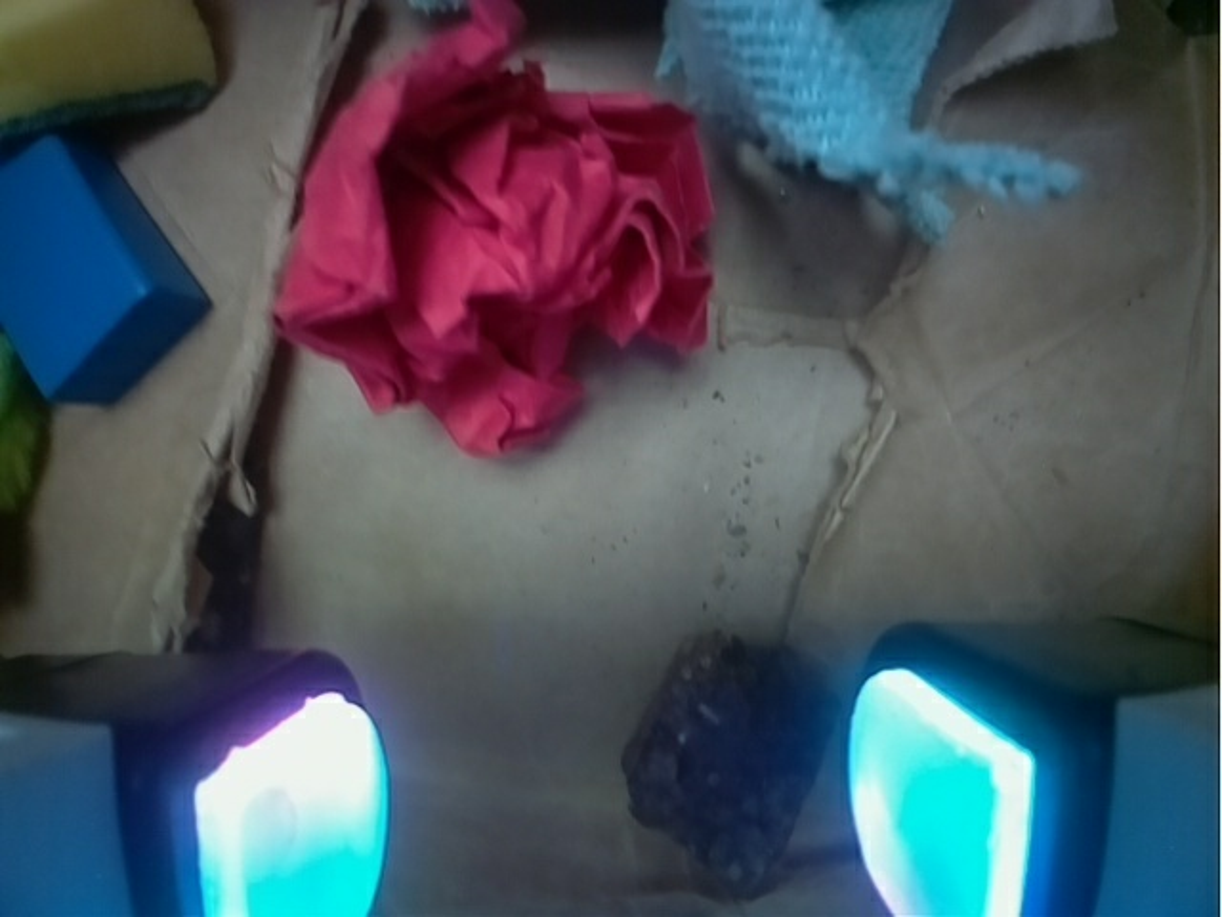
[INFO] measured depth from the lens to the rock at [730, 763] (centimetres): 9.7
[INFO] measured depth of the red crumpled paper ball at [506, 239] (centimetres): 6.9
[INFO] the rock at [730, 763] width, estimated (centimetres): 2.9
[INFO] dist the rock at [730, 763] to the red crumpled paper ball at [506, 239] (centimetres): 8.3
